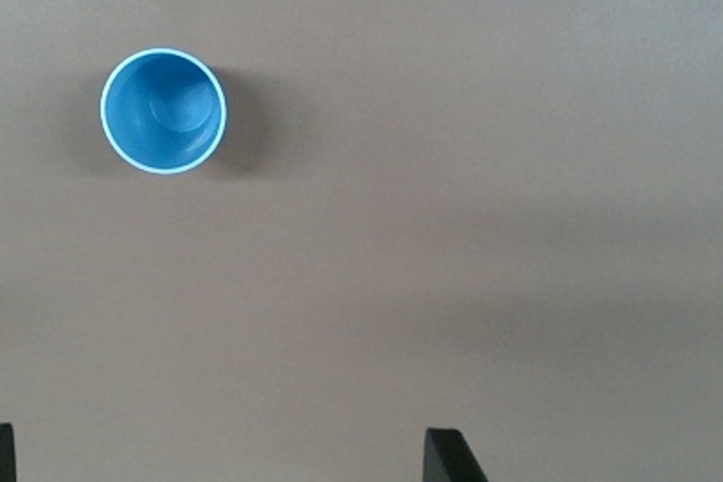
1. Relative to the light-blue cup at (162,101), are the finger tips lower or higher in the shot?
Lower
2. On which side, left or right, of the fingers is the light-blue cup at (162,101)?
Left
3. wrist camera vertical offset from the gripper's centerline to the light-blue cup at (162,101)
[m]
0.08 metres up
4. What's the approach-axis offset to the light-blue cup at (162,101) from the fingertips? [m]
0.37 metres
